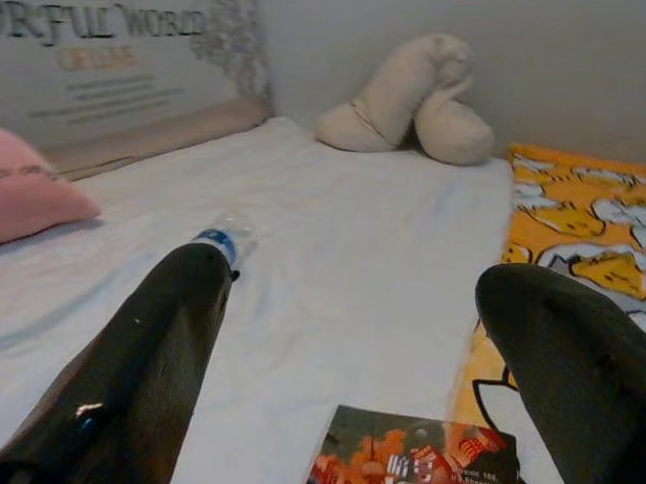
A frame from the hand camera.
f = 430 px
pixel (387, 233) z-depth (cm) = 69.5
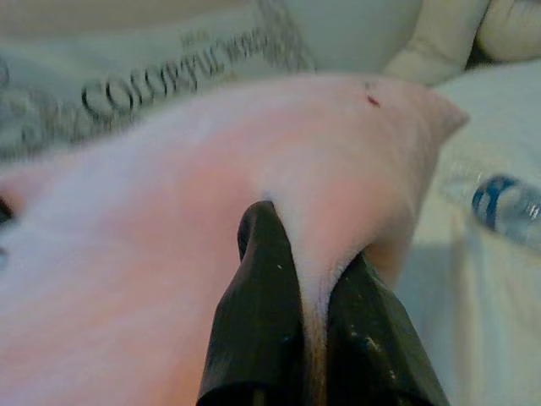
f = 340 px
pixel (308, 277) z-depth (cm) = 6.4
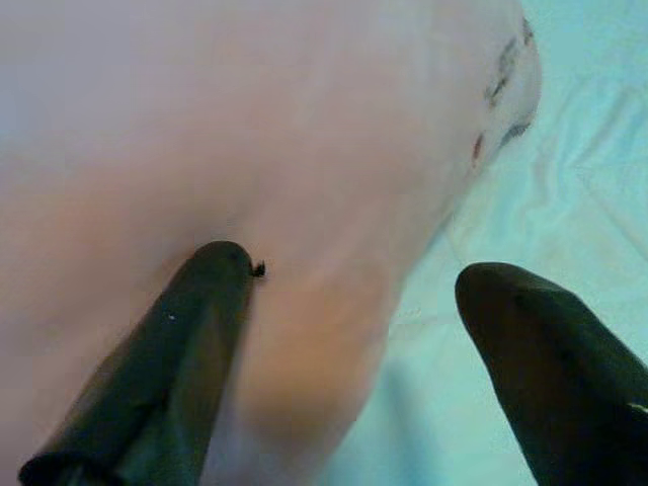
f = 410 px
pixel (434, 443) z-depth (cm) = 18.1
